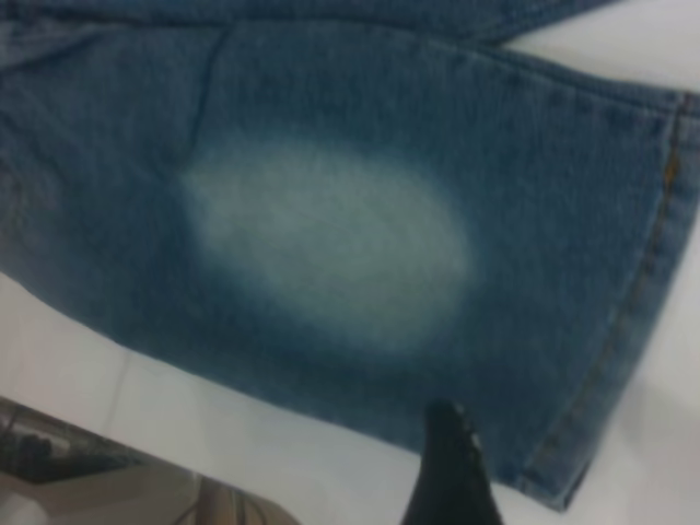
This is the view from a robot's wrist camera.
**Is it point <574, 216> or point <152, 358> that's closer to the camera?**
Point <574, 216>.

**Guess how far point <445, 380> is from the lens. A rough figure will do.**
13 in.

**What's the distance from my viewpoint to point <430, 135>? A rough figure will do.**
13 in.

**Is point <95, 403> or is point <661, 114> the farther one from the camera?**
Point <95, 403>.

**Depth reading at point <621, 356>? A rough figure will do.**
12 in.

